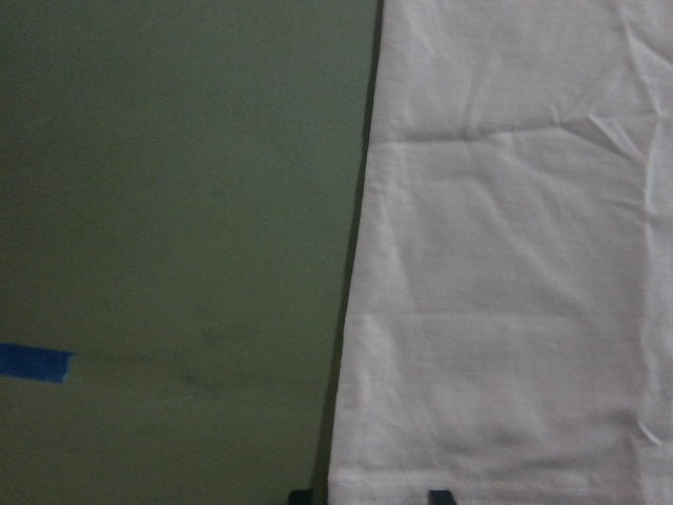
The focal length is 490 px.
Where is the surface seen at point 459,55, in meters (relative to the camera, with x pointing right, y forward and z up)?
(0.045, 0.182, 0.075)

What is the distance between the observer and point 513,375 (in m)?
0.174

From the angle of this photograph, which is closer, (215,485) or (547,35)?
(215,485)

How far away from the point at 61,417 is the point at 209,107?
11.5cm

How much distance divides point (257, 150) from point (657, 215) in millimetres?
151

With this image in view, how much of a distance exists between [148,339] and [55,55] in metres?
0.104

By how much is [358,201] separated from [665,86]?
0.129 m

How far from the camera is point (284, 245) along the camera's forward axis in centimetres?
17.1

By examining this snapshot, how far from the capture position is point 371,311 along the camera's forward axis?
0.171m

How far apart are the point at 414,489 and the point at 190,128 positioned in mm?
147

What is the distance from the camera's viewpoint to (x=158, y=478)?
0.528 feet

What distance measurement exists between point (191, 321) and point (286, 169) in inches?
2.43

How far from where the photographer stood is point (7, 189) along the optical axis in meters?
0.164

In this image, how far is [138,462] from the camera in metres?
0.161

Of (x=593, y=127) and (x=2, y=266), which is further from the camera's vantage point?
(x=593, y=127)

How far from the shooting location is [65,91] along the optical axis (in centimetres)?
16.8

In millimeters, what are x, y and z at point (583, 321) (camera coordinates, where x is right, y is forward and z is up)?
(90, 178, -24)

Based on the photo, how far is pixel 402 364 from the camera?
17.1 cm

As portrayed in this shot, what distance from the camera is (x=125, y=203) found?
16.7 centimetres

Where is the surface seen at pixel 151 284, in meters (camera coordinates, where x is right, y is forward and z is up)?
(-0.063, 0.166, -0.010)

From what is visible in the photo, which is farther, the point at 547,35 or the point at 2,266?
the point at 547,35
